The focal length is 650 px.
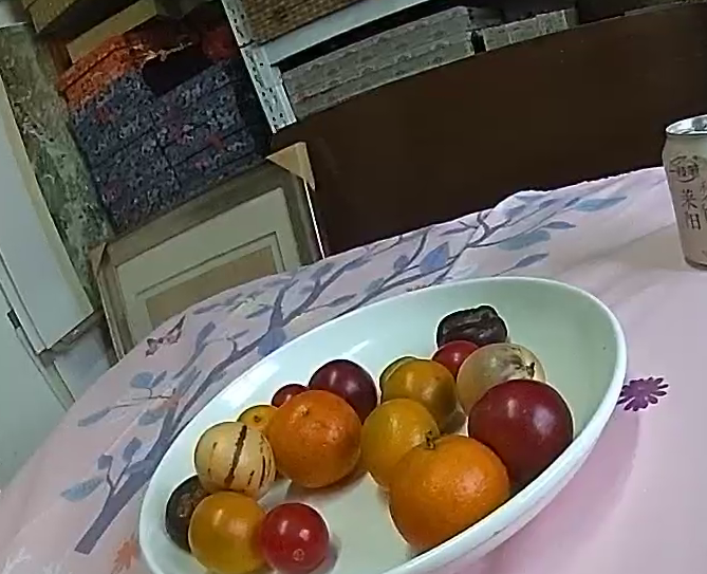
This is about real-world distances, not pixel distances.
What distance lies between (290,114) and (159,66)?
1.538ft

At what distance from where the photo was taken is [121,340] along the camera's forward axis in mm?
1559

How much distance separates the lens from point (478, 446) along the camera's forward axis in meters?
0.225

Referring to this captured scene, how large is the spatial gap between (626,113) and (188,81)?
0.961 m

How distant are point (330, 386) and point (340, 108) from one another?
1006 mm

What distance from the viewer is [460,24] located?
1.168 m

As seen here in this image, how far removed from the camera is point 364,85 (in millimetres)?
1270

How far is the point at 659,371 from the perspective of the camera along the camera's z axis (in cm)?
28.6

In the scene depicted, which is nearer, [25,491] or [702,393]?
[702,393]

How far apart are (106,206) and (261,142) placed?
0.521m

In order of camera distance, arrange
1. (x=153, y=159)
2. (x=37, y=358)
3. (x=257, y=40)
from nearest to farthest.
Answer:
(x=257, y=40)
(x=37, y=358)
(x=153, y=159)

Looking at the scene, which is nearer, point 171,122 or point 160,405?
point 160,405

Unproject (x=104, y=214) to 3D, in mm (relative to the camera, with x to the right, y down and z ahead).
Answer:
(-683, -222, 1680)

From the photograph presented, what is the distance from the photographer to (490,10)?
120.5 cm

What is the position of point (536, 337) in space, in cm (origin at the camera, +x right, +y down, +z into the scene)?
(9.7, 2.6, 33.8)

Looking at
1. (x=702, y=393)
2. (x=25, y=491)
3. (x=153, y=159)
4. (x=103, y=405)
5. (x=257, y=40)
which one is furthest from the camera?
(x=153, y=159)

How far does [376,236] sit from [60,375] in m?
0.846

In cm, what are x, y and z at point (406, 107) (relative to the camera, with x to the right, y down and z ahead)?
(8.4, -34.0, 120.1)

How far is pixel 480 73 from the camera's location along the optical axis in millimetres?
1128

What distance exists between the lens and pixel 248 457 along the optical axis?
0.277 m

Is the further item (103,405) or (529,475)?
(103,405)

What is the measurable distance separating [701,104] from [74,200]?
1454 mm

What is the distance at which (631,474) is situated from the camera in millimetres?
232
